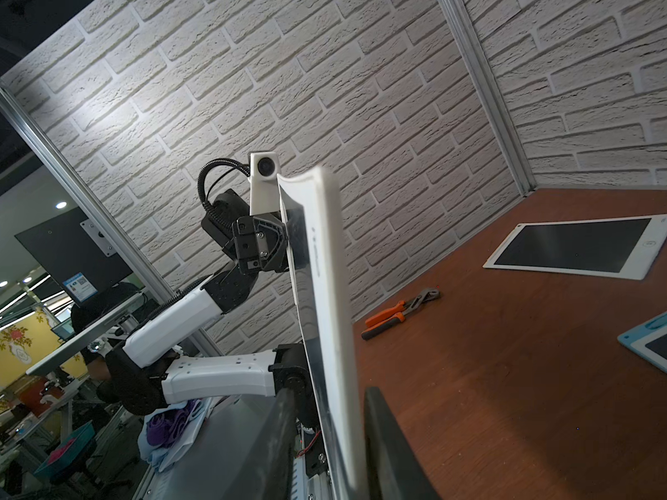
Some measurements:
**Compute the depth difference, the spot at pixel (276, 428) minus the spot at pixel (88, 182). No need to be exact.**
-63 centimetres.

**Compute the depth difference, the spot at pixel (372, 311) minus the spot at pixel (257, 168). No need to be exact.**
41 centimetres.

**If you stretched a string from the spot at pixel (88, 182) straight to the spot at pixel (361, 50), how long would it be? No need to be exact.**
76 centimetres.

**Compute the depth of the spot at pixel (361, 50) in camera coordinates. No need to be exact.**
71 centimetres.

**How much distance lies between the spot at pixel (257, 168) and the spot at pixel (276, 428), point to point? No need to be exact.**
33 centimetres.

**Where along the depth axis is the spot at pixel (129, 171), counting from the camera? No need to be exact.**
71 centimetres.

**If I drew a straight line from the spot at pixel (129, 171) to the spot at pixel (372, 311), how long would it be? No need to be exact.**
72 centimetres.

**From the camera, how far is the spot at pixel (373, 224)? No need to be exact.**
81 centimetres.

